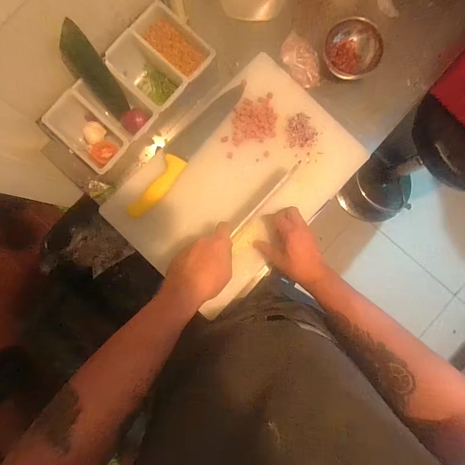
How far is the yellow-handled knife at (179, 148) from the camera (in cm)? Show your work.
Opposite edges: (242, 81), (135, 216)
Real size across the view ~ 32.3 cm
Size in the image = sqrt((242 - 135)**2 + (216 - 81)**2) = 172 px
Focal length ~ 280 px
Distance from the camera = focal length * real size / size in the image = 280 * 32.3 / 172 = 52.6 cm
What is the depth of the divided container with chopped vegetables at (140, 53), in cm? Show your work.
Opposite edges: (188, 27), (127, 89)
Real size across the view ~ 15.4 cm
Size in the image = sqrt((188 - 127)**2 + (89 - 27)**2) = 87 px
Distance from the camera = focal length * real size / size in the image = 280 * 15.4 / 87 = 49.6 cm
